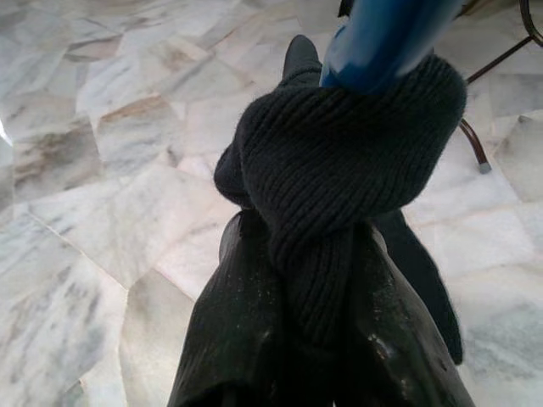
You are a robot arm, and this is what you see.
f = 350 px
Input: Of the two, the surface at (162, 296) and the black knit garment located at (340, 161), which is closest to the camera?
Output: the black knit garment located at (340, 161)
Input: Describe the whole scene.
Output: The camera looks down past black gripper fingers at a bunched, dark ribbed knit cloth. A shiny blue object comes in from the top and meets the cloth. Below is a pale floor of irregular marble pieces, with thin brown metal legs at the upper right.
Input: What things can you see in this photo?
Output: A dark ribbed knit cloth, black gripper fingers, part of a blue object, thin brown metal legs and a marble-patterned floor.
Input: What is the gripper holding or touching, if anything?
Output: A dark ribbed knit cloth
